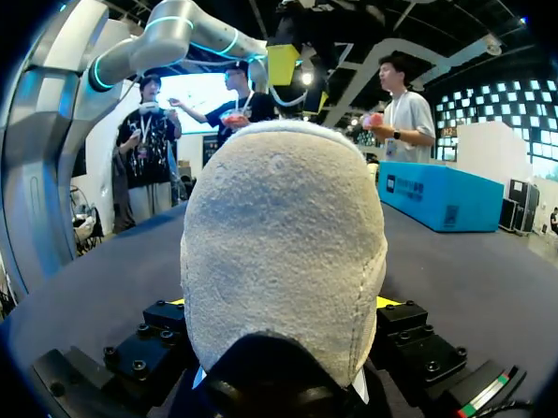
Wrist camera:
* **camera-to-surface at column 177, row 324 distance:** 6.4 centimetres
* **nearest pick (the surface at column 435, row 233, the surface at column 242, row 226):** the surface at column 242, row 226
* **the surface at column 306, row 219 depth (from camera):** 5.0 centimetres
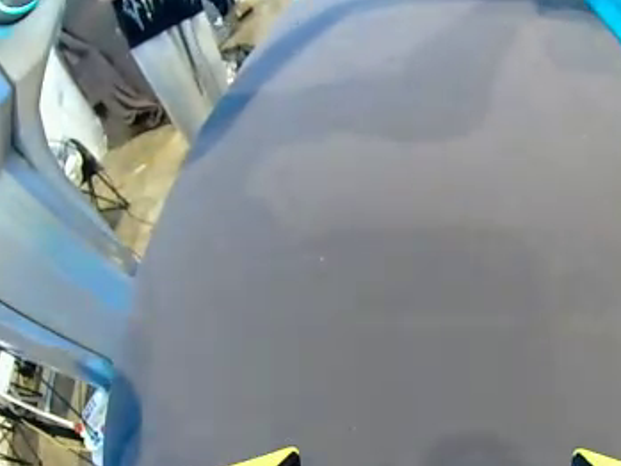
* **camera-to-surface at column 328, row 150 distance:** 40.5 centimetres
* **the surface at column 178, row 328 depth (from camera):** 34.7 centimetres
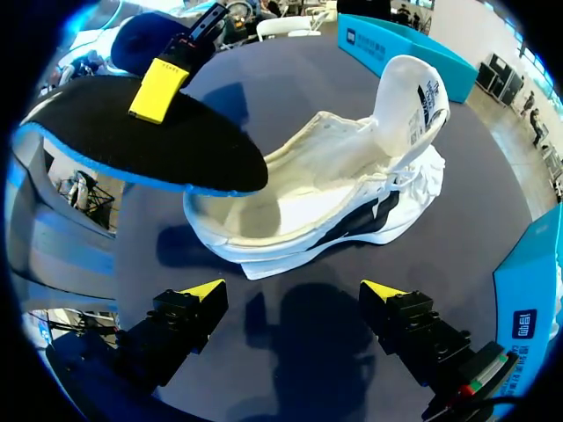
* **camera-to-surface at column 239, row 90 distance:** 33.9 centimetres
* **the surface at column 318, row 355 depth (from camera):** 15.9 centimetres
